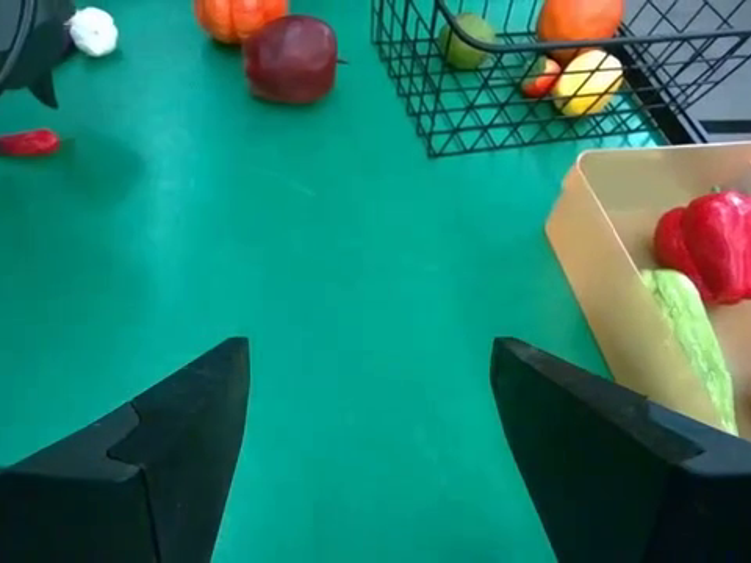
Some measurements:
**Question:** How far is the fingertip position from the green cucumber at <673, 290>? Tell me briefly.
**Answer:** My estimate: 29.2 cm.

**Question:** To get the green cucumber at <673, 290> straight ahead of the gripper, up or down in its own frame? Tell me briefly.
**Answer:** Move down.

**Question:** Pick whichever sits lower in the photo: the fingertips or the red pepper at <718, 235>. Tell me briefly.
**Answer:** The fingertips are lower in the photo.

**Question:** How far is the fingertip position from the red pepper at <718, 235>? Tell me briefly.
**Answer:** My estimate: 33.8 cm.

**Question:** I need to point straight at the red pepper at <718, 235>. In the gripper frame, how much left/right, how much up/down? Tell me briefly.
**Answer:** You'd move 24.5 cm right and 3.6 cm down.

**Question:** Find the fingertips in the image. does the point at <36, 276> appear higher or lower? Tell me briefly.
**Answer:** The point at <36, 276> is higher in the image.

